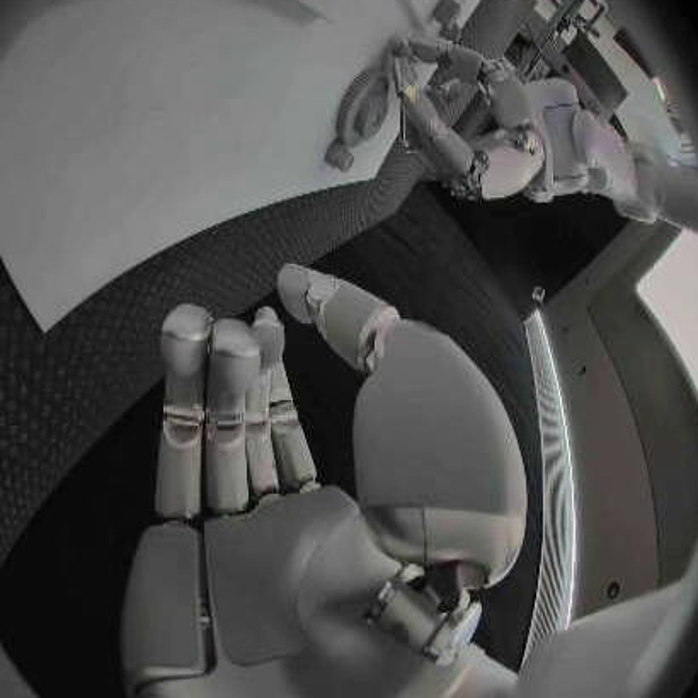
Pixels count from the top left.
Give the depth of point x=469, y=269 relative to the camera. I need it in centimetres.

roughly 165.2 centimetres

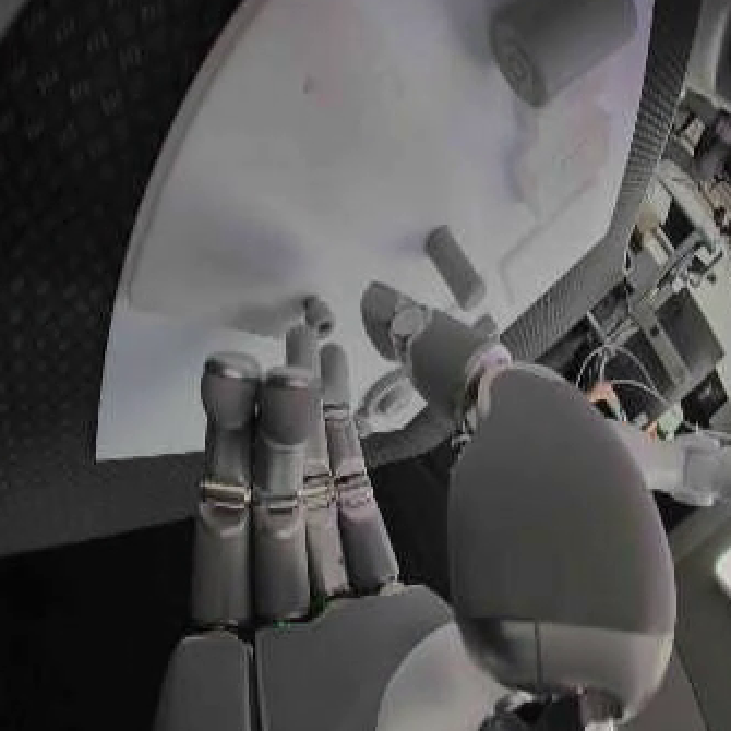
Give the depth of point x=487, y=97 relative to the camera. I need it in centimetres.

roughly 11.4 centimetres

